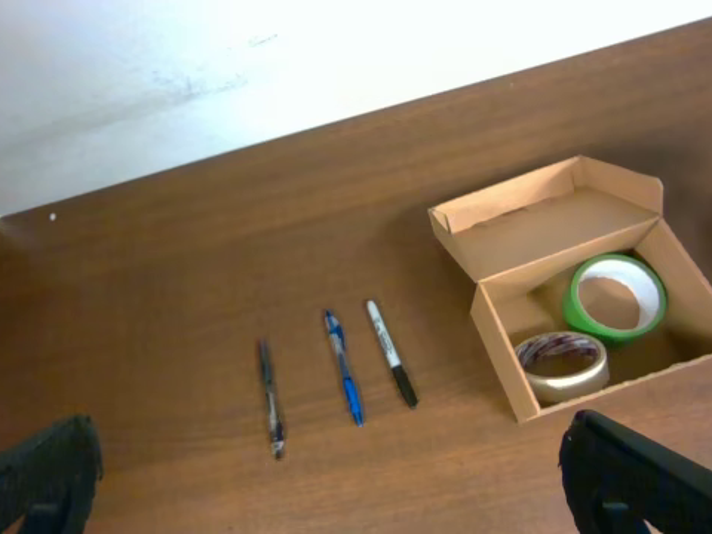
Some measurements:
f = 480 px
Question: What's the length of the vector from the plain white backdrop at (233,74) to the point at (650,172)?
Answer: ~538mm

Question: How much distance separates the camera from the point at (246,227)?
Answer: ~674mm

Question: What depth does the camera see the point at (650,172) at?
Answer: ~609mm

Question: What distance is the plain white backdrop at (233,74) from the camera at?
Answer: ~608mm

Question: How far is the point at (402,341) from me, looking through this camera?
Answer: ~575mm

Question: Estimate the real-world distance between the point at (402,341) and the point at (506,420).
Answer: ~141mm

